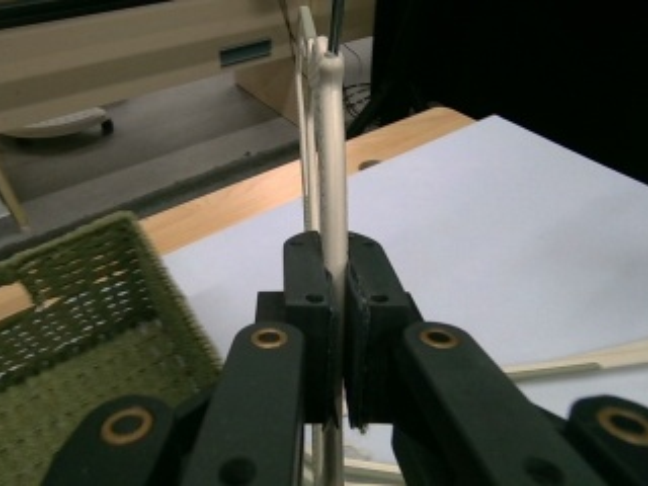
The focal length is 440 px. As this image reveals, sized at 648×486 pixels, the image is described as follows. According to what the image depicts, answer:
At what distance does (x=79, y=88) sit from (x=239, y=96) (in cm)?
92.1

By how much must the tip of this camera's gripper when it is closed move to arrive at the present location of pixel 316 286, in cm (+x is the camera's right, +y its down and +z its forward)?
(-0.1, 0.2, -2.8)

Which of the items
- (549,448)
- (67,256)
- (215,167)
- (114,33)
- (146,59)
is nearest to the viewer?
(549,448)

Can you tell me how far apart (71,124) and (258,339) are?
1.879 metres

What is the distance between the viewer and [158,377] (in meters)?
0.351

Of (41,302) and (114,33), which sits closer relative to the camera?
(41,302)

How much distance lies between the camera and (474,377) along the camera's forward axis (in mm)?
64

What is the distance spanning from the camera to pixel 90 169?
1.565 m

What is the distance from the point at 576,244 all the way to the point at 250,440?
1.826 ft

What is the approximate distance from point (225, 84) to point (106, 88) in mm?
942

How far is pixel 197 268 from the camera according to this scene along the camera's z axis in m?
0.451

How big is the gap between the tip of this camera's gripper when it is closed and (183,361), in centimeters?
29.1

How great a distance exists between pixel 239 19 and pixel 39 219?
3.100 ft

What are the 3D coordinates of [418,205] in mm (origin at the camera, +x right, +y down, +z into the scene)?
(115, -46, 557)

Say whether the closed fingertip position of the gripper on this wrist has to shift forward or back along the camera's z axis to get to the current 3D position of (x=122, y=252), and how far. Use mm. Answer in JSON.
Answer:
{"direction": "forward", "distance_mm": 227}

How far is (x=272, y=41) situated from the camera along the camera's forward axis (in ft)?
5.215

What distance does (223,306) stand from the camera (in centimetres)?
41.7

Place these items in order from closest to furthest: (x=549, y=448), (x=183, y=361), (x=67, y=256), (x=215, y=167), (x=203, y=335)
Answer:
(x=549, y=448), (x=203, y=335), (x=67, y=256), (x=183, y=361), (x=215, y=167)

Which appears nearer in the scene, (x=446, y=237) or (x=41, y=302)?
(x=41, y=302)

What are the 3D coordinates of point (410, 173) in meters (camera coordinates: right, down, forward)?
(0.115, -0.095, 0.609)

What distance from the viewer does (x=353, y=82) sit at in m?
2.068

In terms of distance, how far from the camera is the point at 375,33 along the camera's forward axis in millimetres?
1486

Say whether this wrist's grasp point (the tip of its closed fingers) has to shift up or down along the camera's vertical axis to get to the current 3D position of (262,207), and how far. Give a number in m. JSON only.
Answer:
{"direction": "up", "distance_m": 0.052}

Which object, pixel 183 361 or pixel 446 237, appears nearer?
pixel 183 361

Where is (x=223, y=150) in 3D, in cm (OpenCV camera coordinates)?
(-40.0, -36.5, 170.9)

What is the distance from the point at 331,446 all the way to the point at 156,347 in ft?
1.046

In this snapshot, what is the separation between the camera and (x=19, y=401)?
323 millimetres
